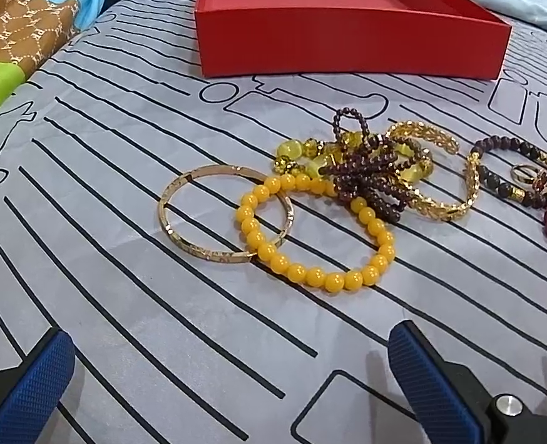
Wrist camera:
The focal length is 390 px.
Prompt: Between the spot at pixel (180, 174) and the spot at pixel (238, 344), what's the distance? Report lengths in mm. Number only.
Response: 95

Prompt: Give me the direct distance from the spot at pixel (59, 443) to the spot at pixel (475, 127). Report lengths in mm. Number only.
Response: 276

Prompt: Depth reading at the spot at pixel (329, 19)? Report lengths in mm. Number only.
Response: 228

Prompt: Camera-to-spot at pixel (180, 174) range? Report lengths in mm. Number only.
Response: 188

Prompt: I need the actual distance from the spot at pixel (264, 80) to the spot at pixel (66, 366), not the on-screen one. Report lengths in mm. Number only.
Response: 214

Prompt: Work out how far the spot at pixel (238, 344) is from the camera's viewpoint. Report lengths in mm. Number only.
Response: 131

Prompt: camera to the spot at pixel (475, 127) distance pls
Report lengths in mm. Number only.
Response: 224

